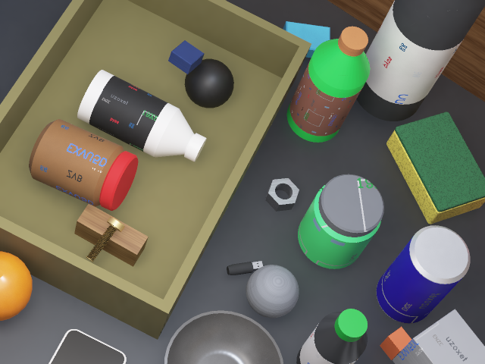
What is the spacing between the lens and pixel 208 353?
1256 millimetres

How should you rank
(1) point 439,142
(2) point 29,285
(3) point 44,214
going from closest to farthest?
1. (2) point 29,285
2. (3) point 44,214
3. (1) point 439,142

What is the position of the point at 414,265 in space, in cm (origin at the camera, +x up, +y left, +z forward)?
(-8.6, -17.6, 122.5)

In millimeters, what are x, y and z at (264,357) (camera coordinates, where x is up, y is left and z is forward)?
(-184, -23, 1253)

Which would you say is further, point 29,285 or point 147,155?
point 147,155

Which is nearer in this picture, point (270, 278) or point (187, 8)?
point (270, 278)

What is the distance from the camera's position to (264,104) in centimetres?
141.6

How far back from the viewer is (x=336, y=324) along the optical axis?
1177 millimetres

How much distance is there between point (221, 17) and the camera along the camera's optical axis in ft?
4.572

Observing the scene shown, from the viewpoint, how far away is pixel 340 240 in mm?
1268

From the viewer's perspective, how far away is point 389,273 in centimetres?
128.9

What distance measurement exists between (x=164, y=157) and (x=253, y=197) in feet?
0.362

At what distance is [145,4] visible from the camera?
1.436 metres

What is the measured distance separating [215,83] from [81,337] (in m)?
0.326

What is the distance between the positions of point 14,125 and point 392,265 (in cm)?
44.1

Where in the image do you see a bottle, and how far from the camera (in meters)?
[330, 86], 1.308 meters

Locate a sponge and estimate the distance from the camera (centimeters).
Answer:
(438, 167), 138.3 centimeters

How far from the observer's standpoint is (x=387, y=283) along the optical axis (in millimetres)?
1294

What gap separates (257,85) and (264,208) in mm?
162
